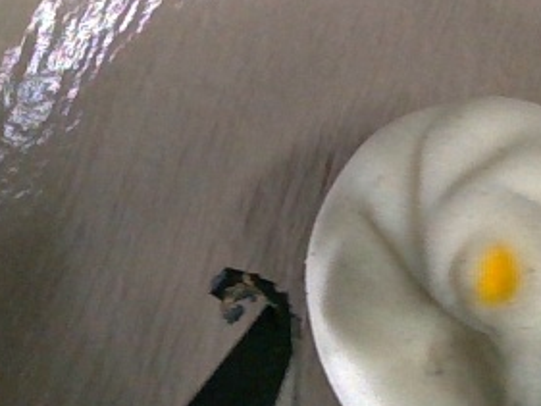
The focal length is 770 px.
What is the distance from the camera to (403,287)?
0.315 feet

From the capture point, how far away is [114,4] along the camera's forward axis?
0.177 meters

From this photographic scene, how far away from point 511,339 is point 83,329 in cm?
9.8

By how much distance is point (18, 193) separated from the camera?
168 millimetres

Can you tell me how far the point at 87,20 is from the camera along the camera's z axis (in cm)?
17.7

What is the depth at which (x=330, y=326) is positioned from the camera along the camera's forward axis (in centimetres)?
10.0

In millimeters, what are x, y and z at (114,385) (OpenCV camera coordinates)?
(-30, 35, 155)

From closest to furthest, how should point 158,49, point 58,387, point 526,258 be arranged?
point 526,258 → point 58,387 → point 158,49

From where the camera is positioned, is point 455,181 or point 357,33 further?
point 357,33

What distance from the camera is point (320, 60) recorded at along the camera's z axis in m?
0.171

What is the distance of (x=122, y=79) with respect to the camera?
175 mm

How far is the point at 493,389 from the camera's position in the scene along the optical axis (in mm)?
89

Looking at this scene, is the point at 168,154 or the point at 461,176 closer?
the point at 461,176

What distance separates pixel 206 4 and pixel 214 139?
33 mm

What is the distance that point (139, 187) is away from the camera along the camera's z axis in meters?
0.169

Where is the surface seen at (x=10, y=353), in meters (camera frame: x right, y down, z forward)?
(-0.050, 0.029, 0.156)

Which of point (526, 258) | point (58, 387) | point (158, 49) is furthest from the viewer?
point (158, 49)

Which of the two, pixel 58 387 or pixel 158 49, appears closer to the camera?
pixel 58 387

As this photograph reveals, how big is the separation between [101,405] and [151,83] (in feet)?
0.227

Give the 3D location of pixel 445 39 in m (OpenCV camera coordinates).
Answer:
(0.039, -0.036, 0.165)

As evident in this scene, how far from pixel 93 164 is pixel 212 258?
1.36 inches
